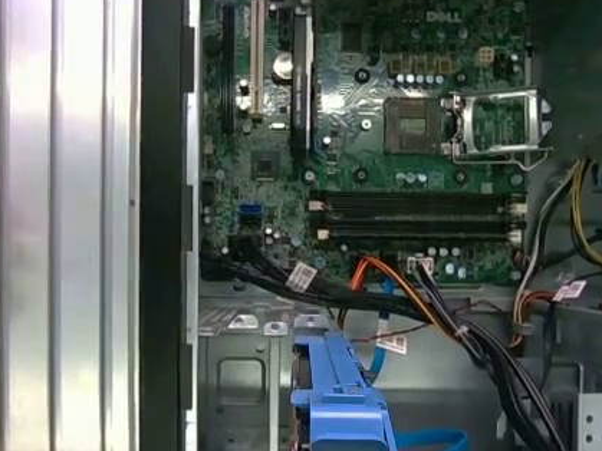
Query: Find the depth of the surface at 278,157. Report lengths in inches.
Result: ~17.0 in
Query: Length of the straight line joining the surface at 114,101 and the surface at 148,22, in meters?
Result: ~0.190 m
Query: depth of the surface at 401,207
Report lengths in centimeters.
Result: ~42.7 cm
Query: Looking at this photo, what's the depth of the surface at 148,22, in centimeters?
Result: ~27.4 cm
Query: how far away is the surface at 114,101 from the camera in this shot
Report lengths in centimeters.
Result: ~44.9 cm
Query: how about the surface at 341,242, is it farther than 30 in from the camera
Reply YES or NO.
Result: NO
